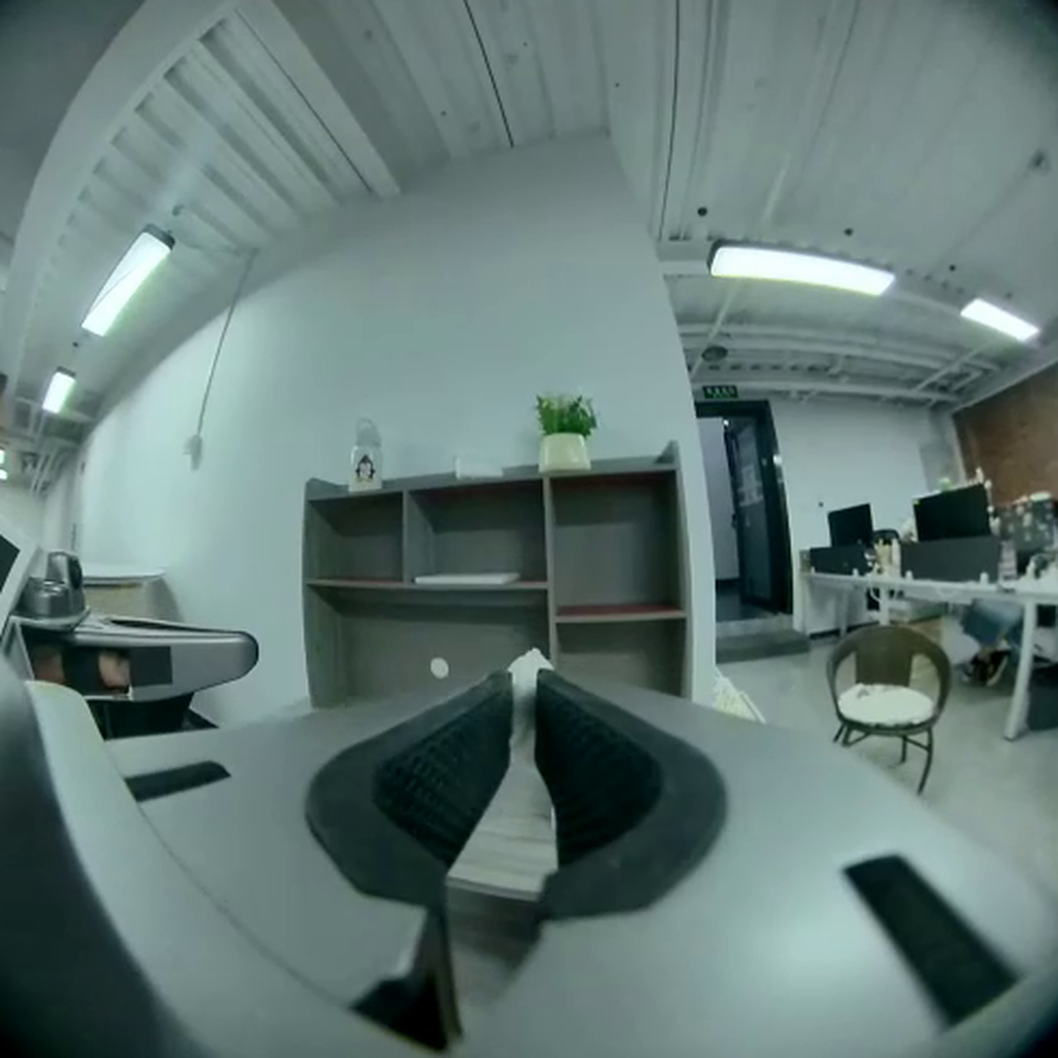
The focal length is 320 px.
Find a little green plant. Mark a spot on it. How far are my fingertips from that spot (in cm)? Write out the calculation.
Where the fingertips would meet: pixel (501, 671), depth ≈ 10.7 cm
Little green plant: pixel (563, 414), depth ≈ 62.4 cm
Ahead = object depth - fingertip depth = 62.4 - 10.7 = 51.7 cm
Right of the fingertips ≈ 9.0 cm
Down from the fingertips ≈ -26.1 cm
Total distance = √(ahead² + right² + down²) = √(51.7² + 9.0² + (-26.1)²) = 58.6 cm
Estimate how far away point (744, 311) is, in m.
2.03
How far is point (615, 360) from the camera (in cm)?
75.2
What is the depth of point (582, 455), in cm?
62.5
